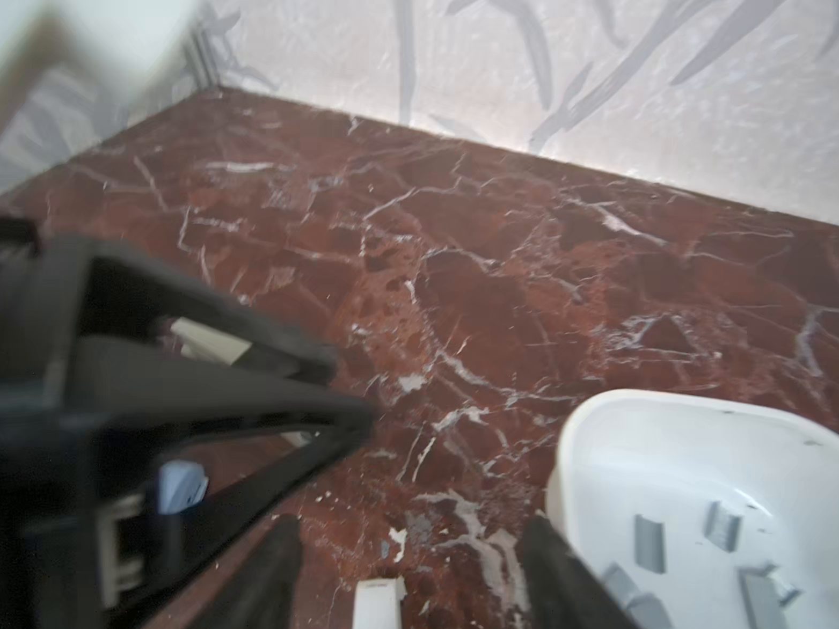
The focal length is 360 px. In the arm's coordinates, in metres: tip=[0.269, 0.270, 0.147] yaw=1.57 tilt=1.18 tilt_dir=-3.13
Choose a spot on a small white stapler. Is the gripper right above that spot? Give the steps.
Small white stapler: pixel (376, 611)
Spot straight below the gripper: (409, 598)
Gap right in the picture ~ -0.017 m
Gap up in the picture ~ -0.006 m
Picture right, in the arm's axes = (cos(yaw), sin(yaw)) = (cos(1.57), sin(1.57)) = (0.001, 1.000)
Picture up, in the arm's axes = (-sin(yaw), cos(yaw)) = (-1.000, 0.001)
Move = gap right * picture right + gap up * picture up = -0.017 * (0.001, 1.000) + (-0.006) * (-1.000, 0.001) = (0.006, -0.017) m
Target = tip + move = (0.269, 0.270) + (0.006, -0.017) = (0.275, 0.253) m
Distance to move = sqrt(0.006**2 + (-0.017)**2) = 0.018 m
Lined up (within 0.02 m)? 0.018 < 0.02, so yes
